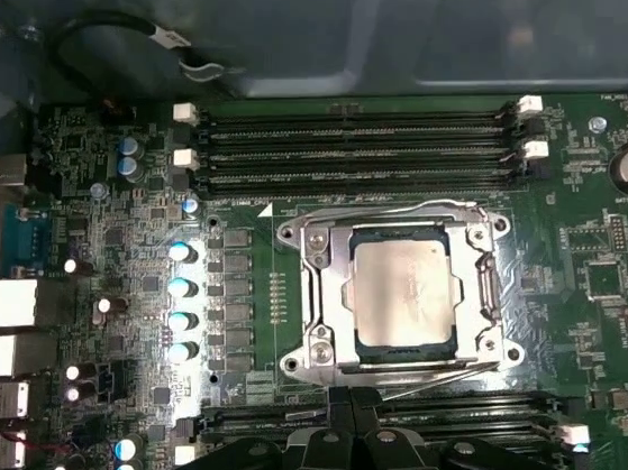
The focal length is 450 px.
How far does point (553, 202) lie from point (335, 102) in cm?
10.9

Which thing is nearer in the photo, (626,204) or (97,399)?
(97,399)

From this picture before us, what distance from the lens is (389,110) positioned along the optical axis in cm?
20.4

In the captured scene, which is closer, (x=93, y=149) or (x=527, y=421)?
(x=527, y=421)

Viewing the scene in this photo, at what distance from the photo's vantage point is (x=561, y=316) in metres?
0.190

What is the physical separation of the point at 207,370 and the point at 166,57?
0.126 metres

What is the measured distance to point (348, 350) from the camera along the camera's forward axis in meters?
0.180

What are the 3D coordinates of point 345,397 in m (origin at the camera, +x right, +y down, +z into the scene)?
(0.011, 0.054, 0.148)

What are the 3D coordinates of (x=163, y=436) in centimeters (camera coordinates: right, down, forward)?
(-6.1, 8.2, 17.9)

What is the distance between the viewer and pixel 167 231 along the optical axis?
194 millimetres

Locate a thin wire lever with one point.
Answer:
(393, 210)

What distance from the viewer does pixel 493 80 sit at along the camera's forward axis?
0.198m

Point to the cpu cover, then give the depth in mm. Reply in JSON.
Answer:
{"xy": [318, 298], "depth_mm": 185}

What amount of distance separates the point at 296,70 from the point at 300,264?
8.4 centimetres

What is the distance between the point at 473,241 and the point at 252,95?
118mm

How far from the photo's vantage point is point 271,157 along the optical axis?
19.8cm

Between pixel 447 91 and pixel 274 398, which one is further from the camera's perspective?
pixel 447 91

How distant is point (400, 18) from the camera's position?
0.155m

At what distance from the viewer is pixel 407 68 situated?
18.7cm
